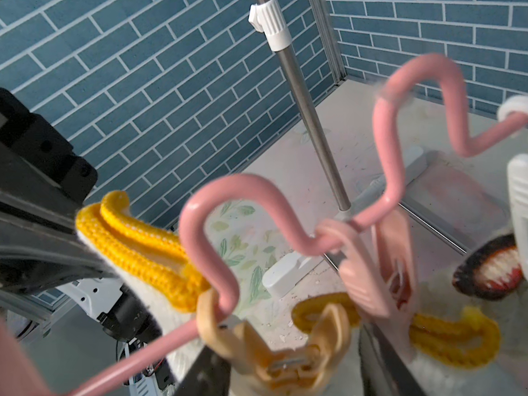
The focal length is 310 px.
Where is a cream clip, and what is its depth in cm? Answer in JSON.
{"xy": [271, 360], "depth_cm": 8.2}
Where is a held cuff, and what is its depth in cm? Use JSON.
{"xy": [139, 242], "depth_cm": 10.8}
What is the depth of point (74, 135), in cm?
65.7
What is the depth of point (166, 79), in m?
0.72
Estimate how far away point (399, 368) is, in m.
0.07
